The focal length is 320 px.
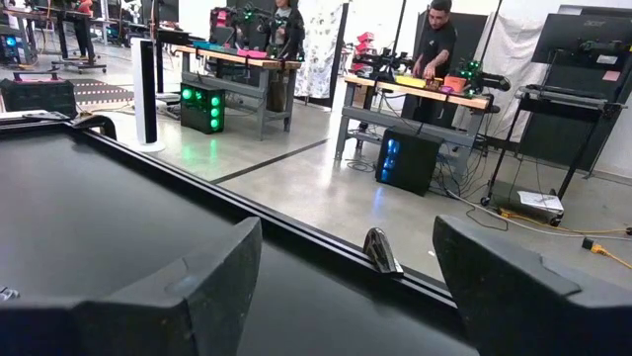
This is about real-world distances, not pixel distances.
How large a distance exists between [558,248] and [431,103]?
1.554 metres

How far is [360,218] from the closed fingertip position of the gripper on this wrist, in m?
2.213

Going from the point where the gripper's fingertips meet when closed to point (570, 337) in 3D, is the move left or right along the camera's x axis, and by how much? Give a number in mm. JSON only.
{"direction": "right", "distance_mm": 34}

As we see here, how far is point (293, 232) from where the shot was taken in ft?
1.393

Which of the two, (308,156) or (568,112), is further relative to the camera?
(308,156)

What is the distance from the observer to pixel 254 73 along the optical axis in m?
3.851

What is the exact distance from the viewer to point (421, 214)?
249.3cm

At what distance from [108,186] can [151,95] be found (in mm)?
2599

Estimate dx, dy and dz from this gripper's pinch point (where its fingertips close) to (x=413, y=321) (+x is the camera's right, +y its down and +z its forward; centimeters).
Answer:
(9.2, 13.0, 22.3)

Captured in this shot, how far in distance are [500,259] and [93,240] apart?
44.4 centimetres

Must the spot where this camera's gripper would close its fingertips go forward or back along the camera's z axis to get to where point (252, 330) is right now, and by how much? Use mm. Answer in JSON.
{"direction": "forward", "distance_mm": 189}

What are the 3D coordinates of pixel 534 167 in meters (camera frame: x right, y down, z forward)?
(2.845, -0.149, 4.114)

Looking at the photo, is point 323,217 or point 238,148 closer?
point 323,217

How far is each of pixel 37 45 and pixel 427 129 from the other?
209.19 inches

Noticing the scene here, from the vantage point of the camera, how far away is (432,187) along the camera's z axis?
3.017 metres

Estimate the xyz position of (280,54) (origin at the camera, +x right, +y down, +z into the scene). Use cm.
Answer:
(-38.4, -139.5, 359.7)

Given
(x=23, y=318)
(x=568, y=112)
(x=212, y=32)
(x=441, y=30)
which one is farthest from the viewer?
(x=212, y=32)

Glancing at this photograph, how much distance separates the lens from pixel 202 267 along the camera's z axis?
0.227 ft

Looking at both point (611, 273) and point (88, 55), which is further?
point (88, 55)

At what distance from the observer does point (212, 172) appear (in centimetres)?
263.8

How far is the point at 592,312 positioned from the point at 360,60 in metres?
3.181

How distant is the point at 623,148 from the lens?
399.0 centimetres

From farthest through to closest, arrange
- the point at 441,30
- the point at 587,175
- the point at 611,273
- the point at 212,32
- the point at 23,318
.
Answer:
the point at 587,175 → the point at 212,32 → the point at 441,30 → the point at 611,273 → the point at 23,318

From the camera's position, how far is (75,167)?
562 millimetres

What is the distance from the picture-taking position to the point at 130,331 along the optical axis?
0.043 metres

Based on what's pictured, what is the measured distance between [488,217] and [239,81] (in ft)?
9.983

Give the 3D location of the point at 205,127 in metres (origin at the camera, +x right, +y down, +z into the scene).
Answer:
(-1.256, -0.597, 3.679)
